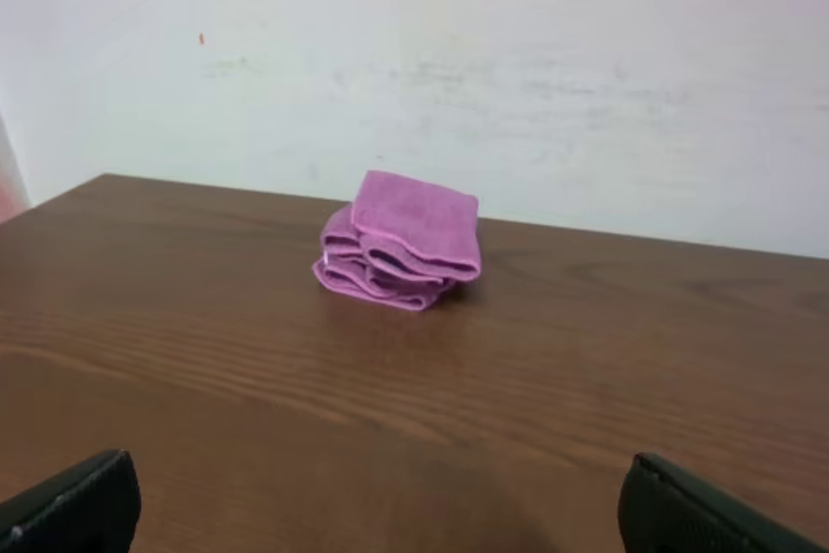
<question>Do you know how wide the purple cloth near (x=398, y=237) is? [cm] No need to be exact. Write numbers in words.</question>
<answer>Thirteen centimetres.</answer>
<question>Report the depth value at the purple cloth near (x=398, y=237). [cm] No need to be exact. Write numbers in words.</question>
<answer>Forty-one centimetres.</answer>
